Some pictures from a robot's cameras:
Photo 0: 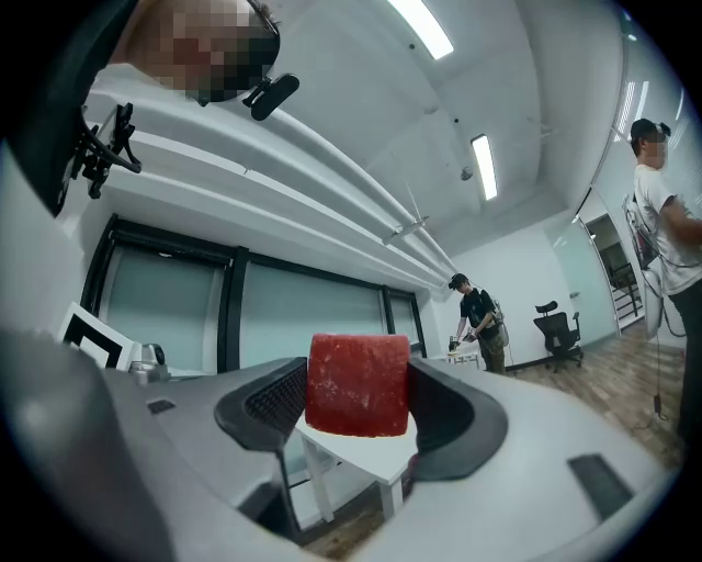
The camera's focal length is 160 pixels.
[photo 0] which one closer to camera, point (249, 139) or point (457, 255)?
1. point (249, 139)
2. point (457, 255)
1. point (249, 139)

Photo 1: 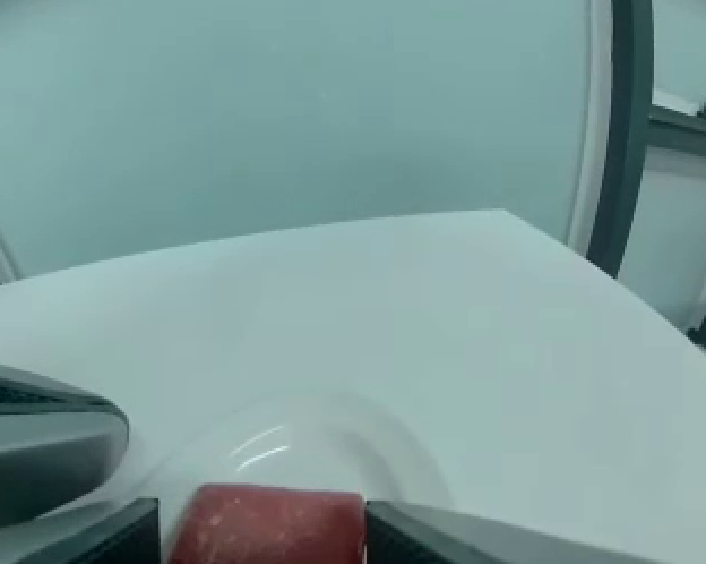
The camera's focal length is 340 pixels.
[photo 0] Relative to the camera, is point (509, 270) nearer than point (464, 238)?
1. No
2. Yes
2. Yes

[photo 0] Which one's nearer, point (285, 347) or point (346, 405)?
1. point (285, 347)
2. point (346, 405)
2. point (346, 405)

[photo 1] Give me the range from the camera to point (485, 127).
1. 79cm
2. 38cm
1. 79cm

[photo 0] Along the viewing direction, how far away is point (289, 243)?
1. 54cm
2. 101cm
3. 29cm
2. 101cm

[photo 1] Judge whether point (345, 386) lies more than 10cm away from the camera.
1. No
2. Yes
2. Yes

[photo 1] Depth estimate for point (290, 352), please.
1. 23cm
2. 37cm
1. 23cm

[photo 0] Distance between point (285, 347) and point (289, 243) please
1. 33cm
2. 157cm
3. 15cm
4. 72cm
4. 72cm

